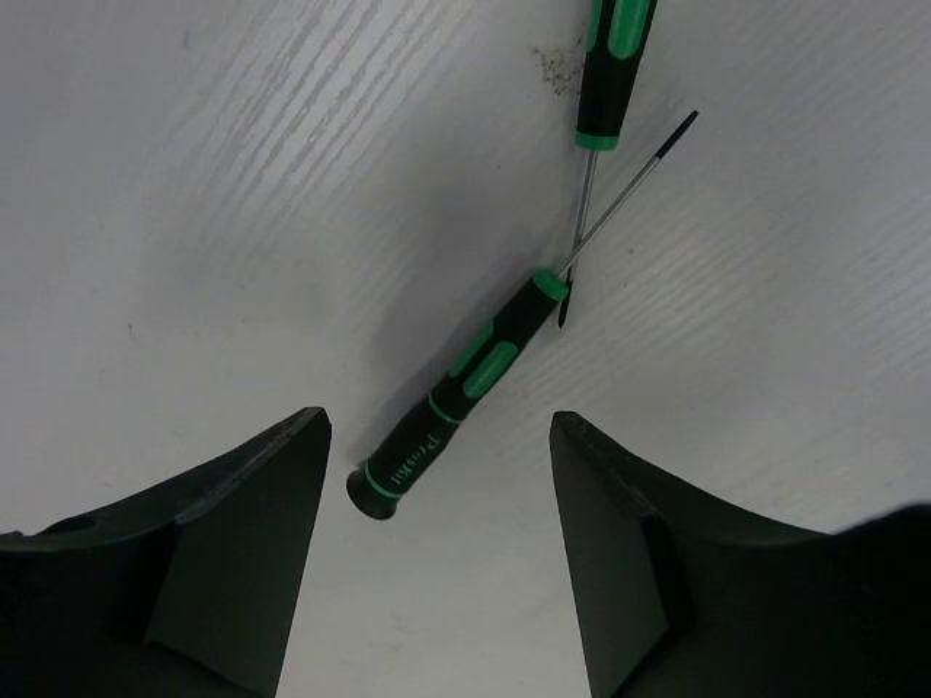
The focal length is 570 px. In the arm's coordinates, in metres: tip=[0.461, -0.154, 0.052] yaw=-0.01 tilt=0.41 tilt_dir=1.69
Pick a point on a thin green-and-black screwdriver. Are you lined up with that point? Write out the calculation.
Thin green-and-black screwdriver: at (422, 435)
Where the gripper would land: (443, 396)
Offset right in the picture ≈ -0.006 m
Offset up in the picture ≈ -0.013 m
Picture right, in the arm's axes = (cos(yaw), sin(yaw)) = (cos(-0.01), sin(-0.01)) = (1.000, -0.010)
Picture up, in the arm's axes = (-sin(yaw), cos(yaw)) = (0.010, 1.000)
Move = offset right · picture right + offset up · picture up = -0.006 · (1.000, -0.010) + (-0.013) · (0.010, 1.000) = (-0.006, -0.013) m
New position = tip + move = (0.461, -0.154) + (-0.006, -0.013) = (0.455, -0.167) m
Distance to move = √((-0.006)² + (-0.013)²) = 0.014 m
Lined up (within 0.02 m)? 0.014 < 0.02, so yes
